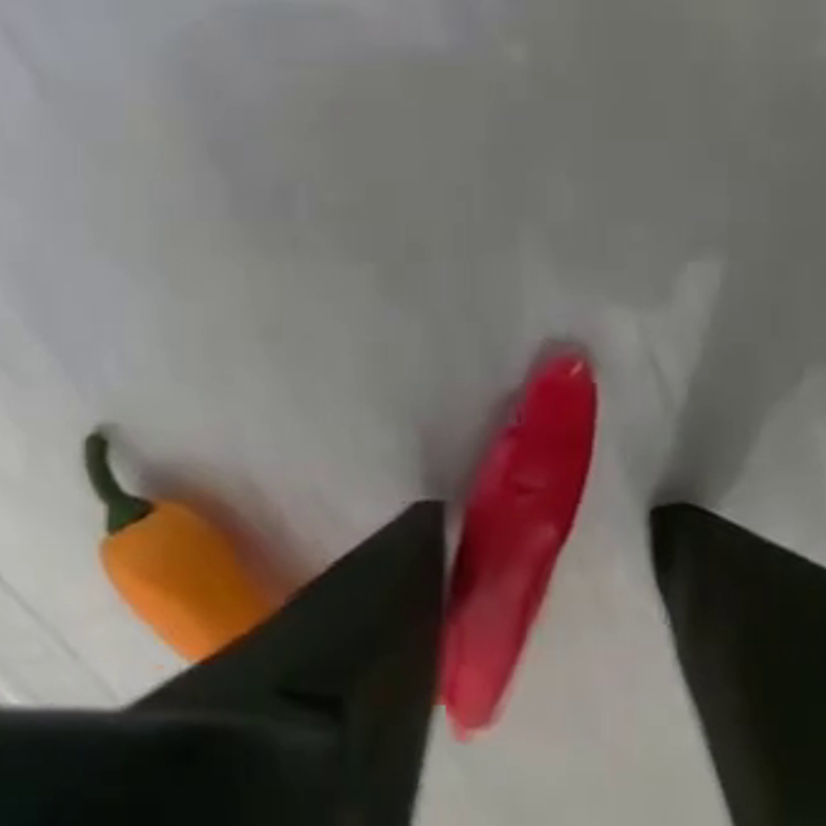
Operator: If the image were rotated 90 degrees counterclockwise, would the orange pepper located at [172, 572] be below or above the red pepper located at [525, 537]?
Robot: below
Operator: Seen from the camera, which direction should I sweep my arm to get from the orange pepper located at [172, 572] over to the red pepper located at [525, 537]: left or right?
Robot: right
